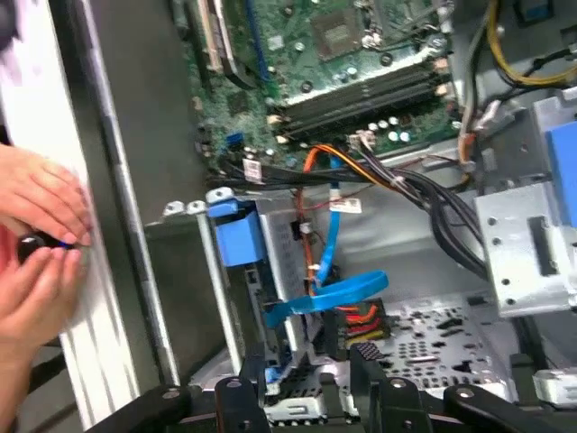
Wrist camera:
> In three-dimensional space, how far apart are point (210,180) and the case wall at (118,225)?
0.136 m
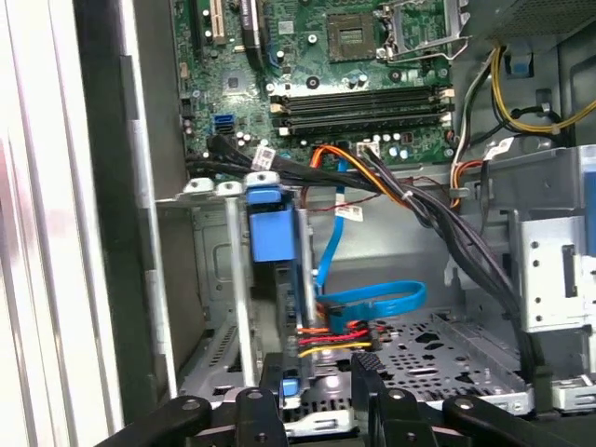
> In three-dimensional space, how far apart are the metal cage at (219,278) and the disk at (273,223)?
0.174 m
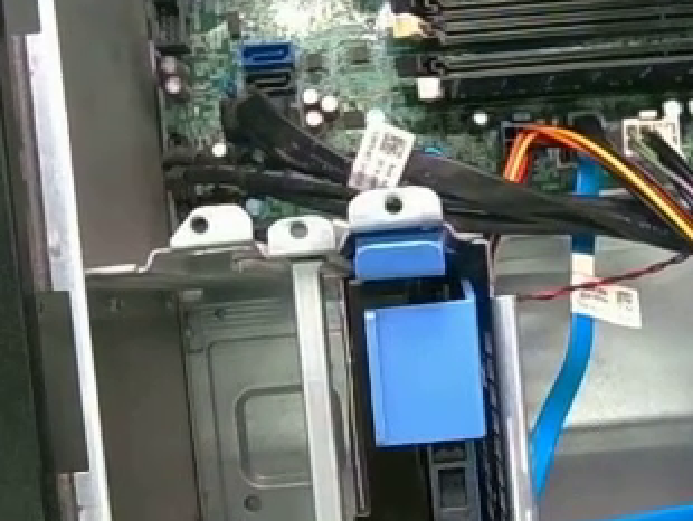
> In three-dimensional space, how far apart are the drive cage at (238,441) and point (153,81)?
0.127 m
